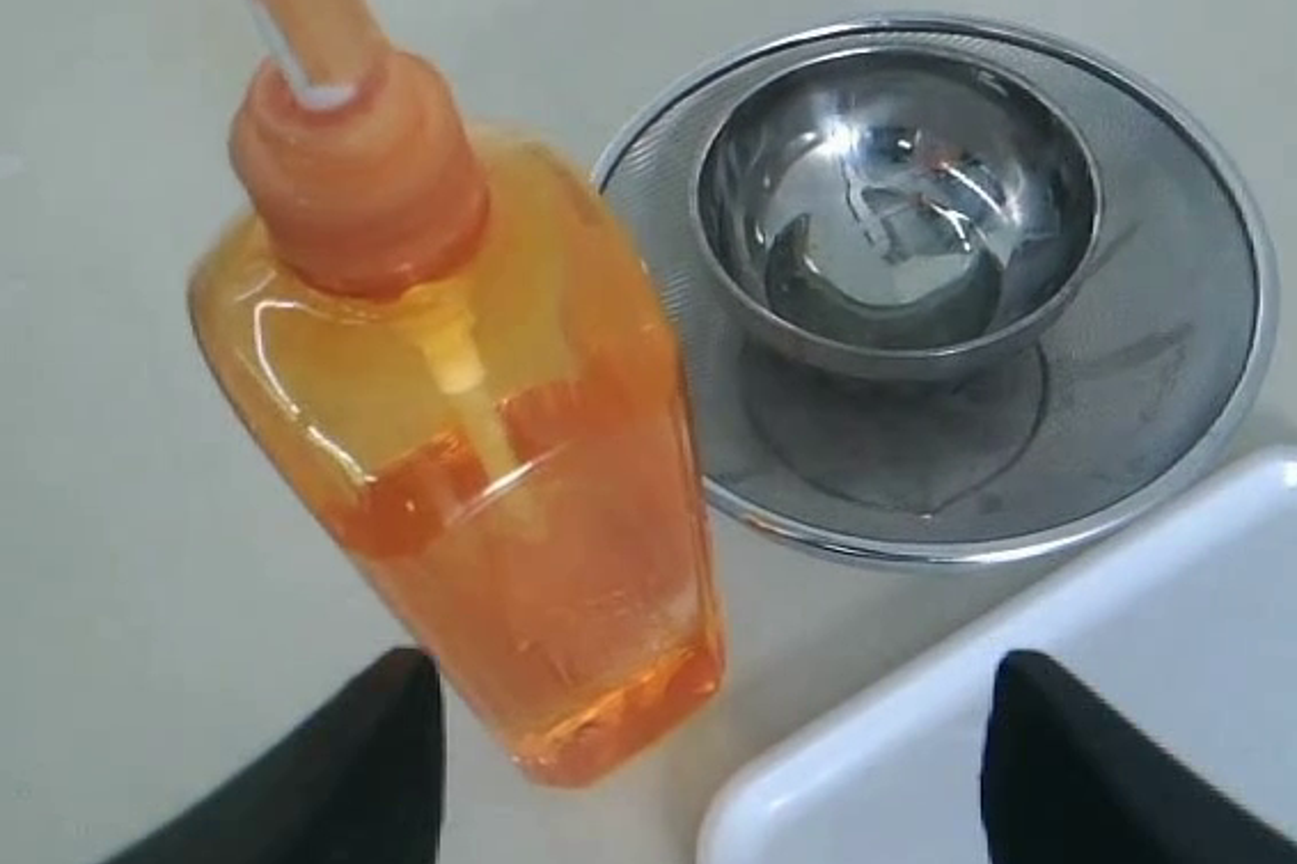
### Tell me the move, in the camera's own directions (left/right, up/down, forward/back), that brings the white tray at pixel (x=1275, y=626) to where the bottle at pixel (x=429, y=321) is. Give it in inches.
Left: 8.8in, up: 3.2in and back: 6.6in.

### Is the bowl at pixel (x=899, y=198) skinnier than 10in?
Yes.

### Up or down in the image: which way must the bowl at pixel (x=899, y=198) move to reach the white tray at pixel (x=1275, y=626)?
Down.

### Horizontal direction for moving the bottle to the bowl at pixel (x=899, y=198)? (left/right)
Right.

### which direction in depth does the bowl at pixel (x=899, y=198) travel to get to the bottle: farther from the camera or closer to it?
Closer.

